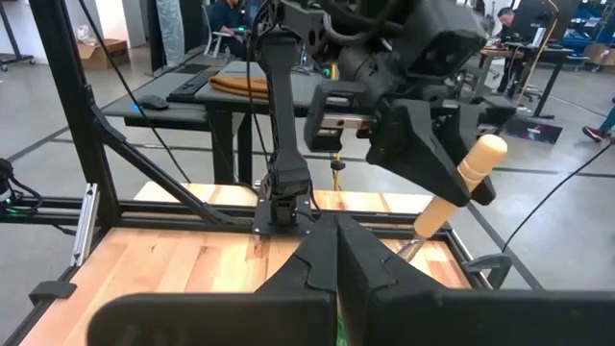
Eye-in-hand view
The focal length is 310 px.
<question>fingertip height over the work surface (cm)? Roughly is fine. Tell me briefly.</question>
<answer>The tool tip's height over the work surface is 39 centimetres.</answer>
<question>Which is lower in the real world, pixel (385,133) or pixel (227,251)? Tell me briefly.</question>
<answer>The one that's lower is pixel (227,251).</answer>
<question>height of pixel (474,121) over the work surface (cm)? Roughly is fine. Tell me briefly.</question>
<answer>Relative to the work surface, the height of pixel (474,121) is 39 centimetres.</answer>
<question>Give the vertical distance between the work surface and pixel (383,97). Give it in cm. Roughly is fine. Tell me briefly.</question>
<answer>Pixel (383,97) is 40 centimetres above the work surface.</answer>
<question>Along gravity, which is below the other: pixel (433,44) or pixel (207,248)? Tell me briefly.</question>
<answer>The one that's lower is pixel (207,248).</answer>
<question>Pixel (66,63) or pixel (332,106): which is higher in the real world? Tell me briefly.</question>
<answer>Of pixel (66,63) and pixel (332,106), pixel (332,106) is higher.</answer>
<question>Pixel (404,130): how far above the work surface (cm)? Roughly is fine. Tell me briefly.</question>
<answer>Relative to the work surface, the height of pixel (404,130) is 38 centimetres.</answer>
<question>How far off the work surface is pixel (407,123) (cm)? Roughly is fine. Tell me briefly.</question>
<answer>Pixel (407,123) is 39 centimetres above the work surface.</answer>
